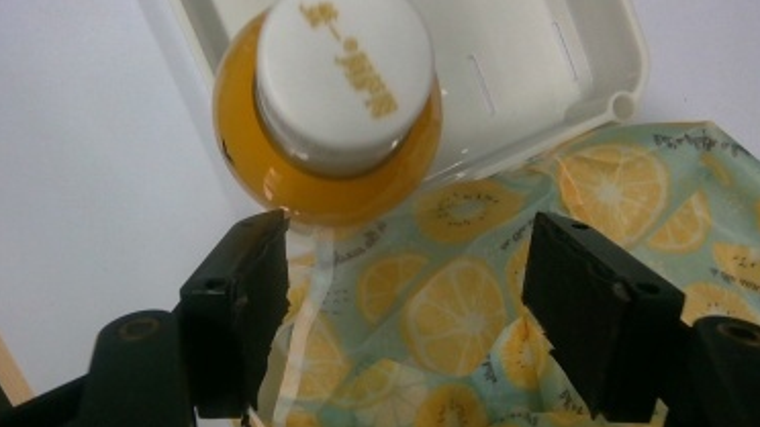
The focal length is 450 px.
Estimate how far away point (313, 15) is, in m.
0.071
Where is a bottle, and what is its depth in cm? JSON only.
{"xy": [329, 97], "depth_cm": 7.2}
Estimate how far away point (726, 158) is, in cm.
19.4
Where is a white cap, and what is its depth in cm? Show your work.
Position in the image: (344, 70)
Edges: (256, 77), (432, 77)
Span in the image = 432 - 256 = 176 px
Physical span ≈ 2.9 cm
Depth = focal length * physical span / span in the image = 450 * 2.9 / 176 = 7.4 cm
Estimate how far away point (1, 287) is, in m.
0.219
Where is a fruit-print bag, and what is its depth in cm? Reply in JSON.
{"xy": [425, 387], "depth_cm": 24.3}
